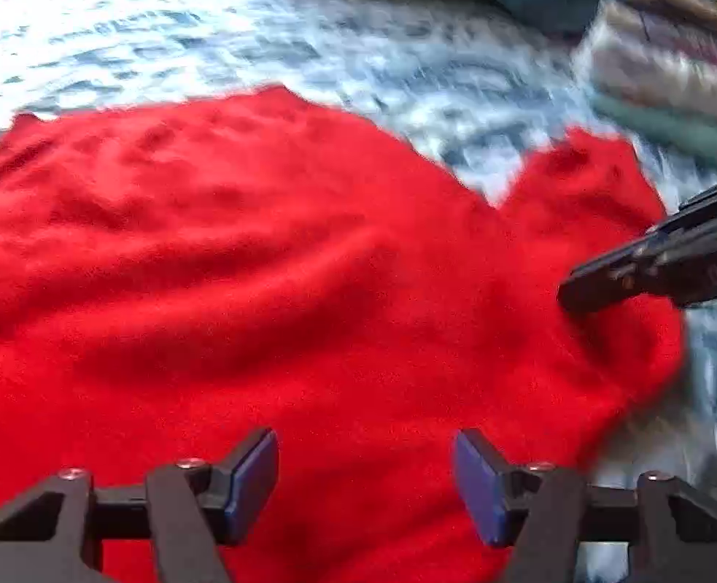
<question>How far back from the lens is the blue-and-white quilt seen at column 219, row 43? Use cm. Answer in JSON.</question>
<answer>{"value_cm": 52.8}</answer>
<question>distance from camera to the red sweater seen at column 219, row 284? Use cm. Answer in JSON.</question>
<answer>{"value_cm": 23.2}</answer>
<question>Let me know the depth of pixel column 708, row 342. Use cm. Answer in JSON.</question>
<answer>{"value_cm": 26.4}</answer>
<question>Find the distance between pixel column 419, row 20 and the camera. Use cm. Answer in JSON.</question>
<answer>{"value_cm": 72.9}</answer>
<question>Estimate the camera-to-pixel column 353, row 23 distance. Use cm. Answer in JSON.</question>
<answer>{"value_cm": 66.1}</answer>
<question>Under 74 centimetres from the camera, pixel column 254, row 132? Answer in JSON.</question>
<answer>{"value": true}</answer>
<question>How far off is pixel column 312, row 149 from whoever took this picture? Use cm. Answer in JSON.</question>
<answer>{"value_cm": 33.9}</answer>
